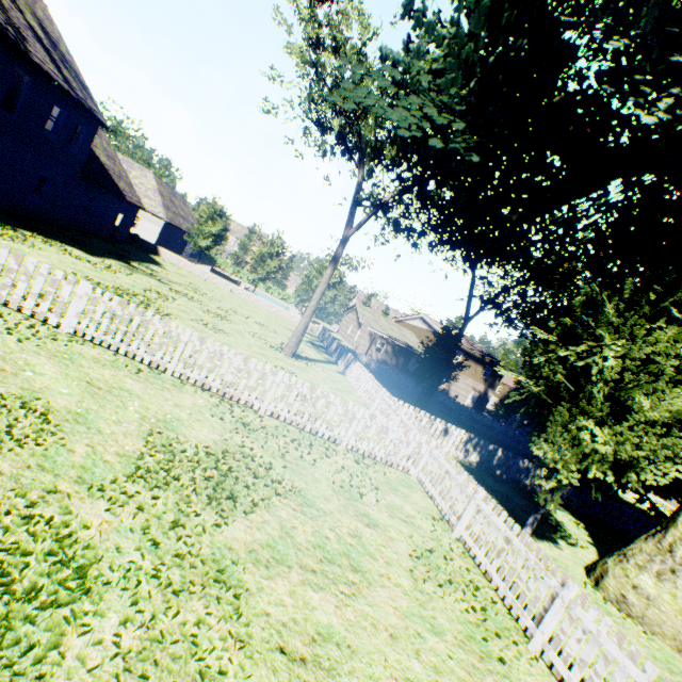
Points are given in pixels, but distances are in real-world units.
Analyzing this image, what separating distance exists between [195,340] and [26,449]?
4383 mm

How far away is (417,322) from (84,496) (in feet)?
173

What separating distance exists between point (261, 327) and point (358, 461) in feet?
50.9

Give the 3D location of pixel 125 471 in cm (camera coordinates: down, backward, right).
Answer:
(181, -472, -299)

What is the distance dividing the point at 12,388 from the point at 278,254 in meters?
33.7

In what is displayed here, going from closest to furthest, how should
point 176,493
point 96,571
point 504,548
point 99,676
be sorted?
point 99,676
point 96,571
point 176,493
point 504,548

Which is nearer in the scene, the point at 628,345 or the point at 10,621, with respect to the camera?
the point at 10,621

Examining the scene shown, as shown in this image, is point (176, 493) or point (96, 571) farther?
point (176, 493)

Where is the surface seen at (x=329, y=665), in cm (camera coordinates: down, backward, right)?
(347, -365, -12)

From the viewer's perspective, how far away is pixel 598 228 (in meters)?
19.2

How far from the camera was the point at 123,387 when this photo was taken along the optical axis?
22.8ft

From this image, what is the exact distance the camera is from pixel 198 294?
75.5ft

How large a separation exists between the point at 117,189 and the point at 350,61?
21338 mm

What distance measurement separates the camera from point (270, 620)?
3791 mm

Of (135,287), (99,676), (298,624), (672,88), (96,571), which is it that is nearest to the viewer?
(99,676)

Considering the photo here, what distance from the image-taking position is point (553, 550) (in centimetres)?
1028

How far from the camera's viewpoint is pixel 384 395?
48.3 feet

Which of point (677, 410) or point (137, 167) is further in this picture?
point (137, 167)

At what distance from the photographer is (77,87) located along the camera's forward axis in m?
18.9

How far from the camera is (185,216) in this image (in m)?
49.5

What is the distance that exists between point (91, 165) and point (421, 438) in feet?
91.9

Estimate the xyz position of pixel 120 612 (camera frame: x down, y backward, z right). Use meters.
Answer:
(2.51, -3.16, -2.04)

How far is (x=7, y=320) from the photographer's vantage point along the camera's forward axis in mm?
7105
